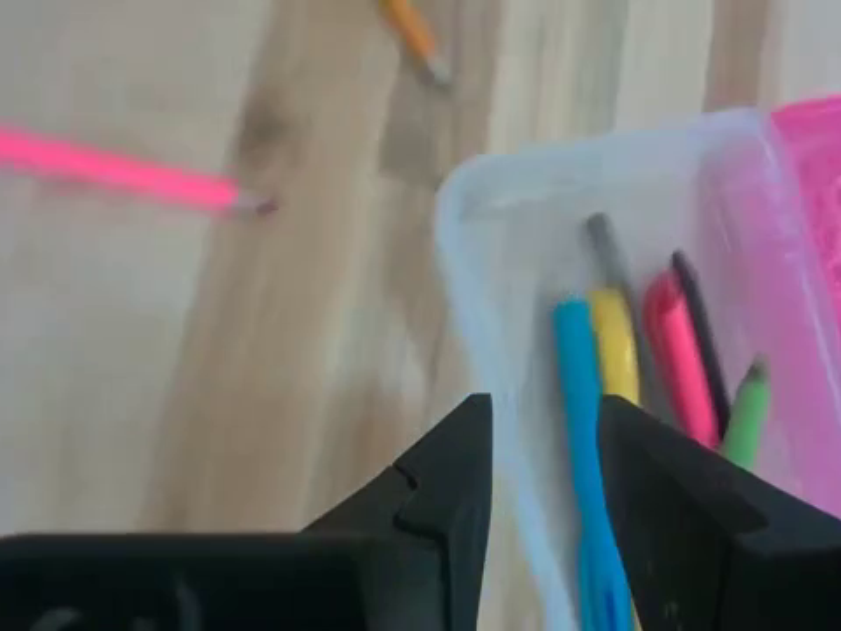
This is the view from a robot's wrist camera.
[request] If I poke the left side of the green pen at (754, 395), as seen in the image, does it move closer to the pink pen at (37, 155)?
[reply] no
[request] To nest the green pen at (754, 395) onto the yellow marker at (614, 330), which horizontal direction must the green pen at (754, 395) move as the camera sees it: right or left?
[reply] left
[request] To slide the yellow marker at (614, 330) horizontally in the image until it touches the pink pen at (37, 155), which way does the yellow marker at (614, 330) move, right or left?
[reply] left
